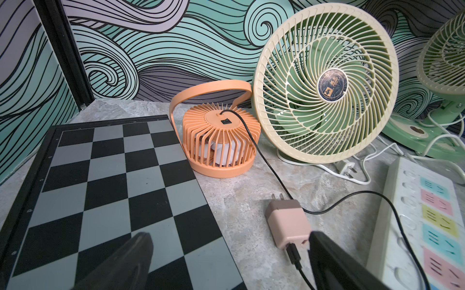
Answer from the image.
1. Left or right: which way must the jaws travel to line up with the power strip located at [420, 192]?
right
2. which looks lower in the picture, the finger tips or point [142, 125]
the finger tips
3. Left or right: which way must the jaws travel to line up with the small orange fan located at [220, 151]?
left
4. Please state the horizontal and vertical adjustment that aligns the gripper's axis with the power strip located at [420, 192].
right: 28.9 cm; down: 8.1 cm
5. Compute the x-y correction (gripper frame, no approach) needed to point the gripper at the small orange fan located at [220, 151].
left: 1.3 cm; down: 2.1 cm
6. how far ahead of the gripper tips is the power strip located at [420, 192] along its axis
12.7 cm
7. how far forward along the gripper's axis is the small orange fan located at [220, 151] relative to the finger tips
13.7 cm
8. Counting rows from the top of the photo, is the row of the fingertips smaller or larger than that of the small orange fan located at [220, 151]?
larger
